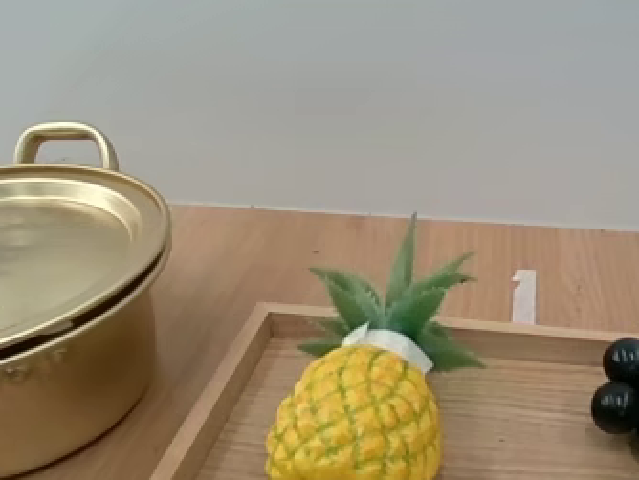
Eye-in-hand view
<question>what is distance of the yellow toy pineapple located at (356, 417) to the camera</question>
<answer>23.1 cm</answer>
<question>Where along the depth axis is point (226, 394), counting from the camera?</question>
<answer>31.9 cm</answer>
<question>Is it point (41, 90) or point (594, 138) that's closer to the camera?</question>
<answer>point (594, 138)</answer>
<question>I'd like to know which is nearer the camera: point (87, 287) or point (360, 174).</question>
<answer>point (87, 287)</answer>
<question>Distance from the yellow toy pineapple located at (356, 417) to point (41, 90)?</question>
<answer>38.1 cm</answer>
<question>I want to know how far point (198, 234) is from the camera.</question>
<answer>49.5 cm</answer>
<question>How far away from the viewer does point (316, 153) sit?</question>
<answer>49.4 cm</answer>
